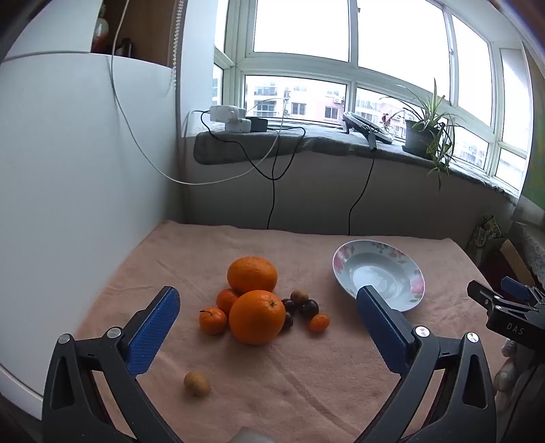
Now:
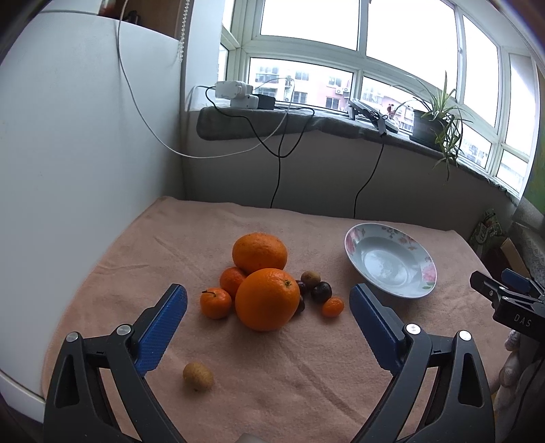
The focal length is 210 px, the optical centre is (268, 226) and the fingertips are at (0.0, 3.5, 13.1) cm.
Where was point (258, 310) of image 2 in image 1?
[248, 326]
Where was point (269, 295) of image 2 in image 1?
[257, 314]
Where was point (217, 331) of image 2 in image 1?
[214, 344]
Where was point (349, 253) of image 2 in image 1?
[336, 272]
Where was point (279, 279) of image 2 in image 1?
[264, 301]
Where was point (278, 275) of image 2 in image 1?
[264, 297]
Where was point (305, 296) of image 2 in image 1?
[293, 313]
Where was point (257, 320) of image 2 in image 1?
[248, 335]
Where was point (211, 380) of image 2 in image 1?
[208, 387]
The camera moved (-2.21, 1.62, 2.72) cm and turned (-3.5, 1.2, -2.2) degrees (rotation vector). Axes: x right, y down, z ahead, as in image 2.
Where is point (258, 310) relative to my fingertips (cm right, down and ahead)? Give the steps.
Match in image 1: (248, 326)
Lens distortion: too large to triangulate
Depth ≈ 19.1 cm
Right of the camera ≈ -1.0 cm
Down from the camera ≈ 8.0 cm
From the fingertips = (right, down, depth) − fingertips = (-1.0, 8.0, 19.1) − (0.0, 3.5, 13.1) = (-1.0, 4.5, 6.0) cm
Is that point where the fingertips would close? no
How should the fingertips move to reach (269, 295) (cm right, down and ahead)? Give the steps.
Match in image 1: (257, 314)
Lens distortion: too large to triangulate
Depth ≈ 19.1 cm
Right of the camera ≈ 0.1 cm
Down from the camera ≈ 6.5 cm
From the fingertips = (right, down, depth) − fingertips = (0.1, 6.5, 19.1) − (0.0, 3.5, 13.1) = (0.1, 3.0, 6.0) cm
Is that point where the fingertips would close? no
